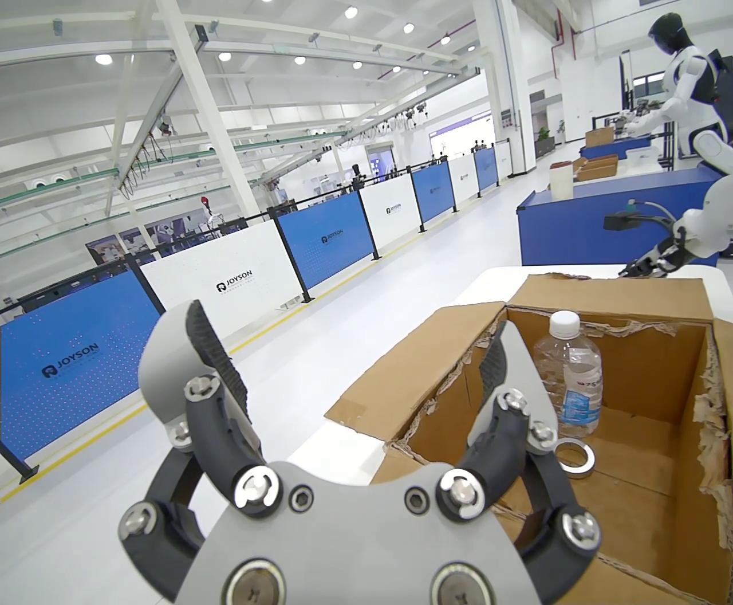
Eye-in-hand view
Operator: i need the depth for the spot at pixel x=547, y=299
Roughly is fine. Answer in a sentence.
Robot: In this image, the depth of the spot at pixel x=547, y=299 is roughly 41 cm.
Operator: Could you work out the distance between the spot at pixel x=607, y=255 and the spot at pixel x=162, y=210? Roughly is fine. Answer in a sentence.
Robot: The estimated distance from the spot at pixel x=162, y=210 to the spot at pixel x=607, y=255 is 933 cm.
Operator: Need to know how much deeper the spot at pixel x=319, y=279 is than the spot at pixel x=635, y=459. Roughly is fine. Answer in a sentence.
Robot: The front-to-back separation from the spot at pixel x=635, y=459 back to the spot at pixel x=319, y=279 is 309 cm.
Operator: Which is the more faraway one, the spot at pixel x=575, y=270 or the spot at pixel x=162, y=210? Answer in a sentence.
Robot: Between the spot at pixel x=575, y=270 and the spot at pixel x=162, y=210, the greater distance from the camera belongs to the spot at pixel x=162, y=210.
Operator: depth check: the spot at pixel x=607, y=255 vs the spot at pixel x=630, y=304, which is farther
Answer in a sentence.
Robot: In this photo, of the spot at pixel x=607, y=255 and the spot at pixel x=630, y=304, the more distant one is the spot at pixel x=607, y=255.
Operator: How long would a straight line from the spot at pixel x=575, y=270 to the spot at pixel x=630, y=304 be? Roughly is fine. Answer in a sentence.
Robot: distance from the spot at pixel x=575, y=270 to the spot at pixel x=630, y=304 is roughly 55 cm
